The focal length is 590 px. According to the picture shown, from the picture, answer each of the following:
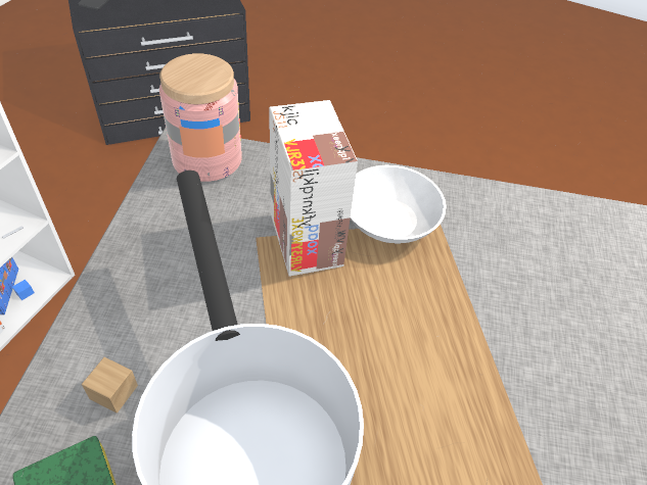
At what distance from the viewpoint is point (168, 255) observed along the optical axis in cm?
65.8

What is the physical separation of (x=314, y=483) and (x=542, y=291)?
0.332 metres

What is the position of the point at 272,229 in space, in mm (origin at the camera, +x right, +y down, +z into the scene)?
(-60, -16, 693)

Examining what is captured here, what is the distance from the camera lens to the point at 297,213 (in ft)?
1.884

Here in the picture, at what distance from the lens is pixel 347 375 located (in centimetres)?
46.9

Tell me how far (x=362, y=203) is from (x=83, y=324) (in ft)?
1.110

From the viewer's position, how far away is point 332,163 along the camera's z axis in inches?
21.12

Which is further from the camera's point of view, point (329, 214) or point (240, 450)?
point (329, 214)

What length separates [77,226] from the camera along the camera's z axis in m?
1.914

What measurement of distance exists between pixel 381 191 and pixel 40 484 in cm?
46.9

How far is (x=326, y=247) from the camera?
627mm

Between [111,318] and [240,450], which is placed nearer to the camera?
[240,450]

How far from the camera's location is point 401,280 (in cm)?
65.4

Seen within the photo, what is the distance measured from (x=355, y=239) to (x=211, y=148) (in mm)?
200

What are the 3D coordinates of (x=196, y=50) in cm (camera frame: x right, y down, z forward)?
(-42.9, -65.1, 200.1)

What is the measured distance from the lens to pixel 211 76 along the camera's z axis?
2.164ft
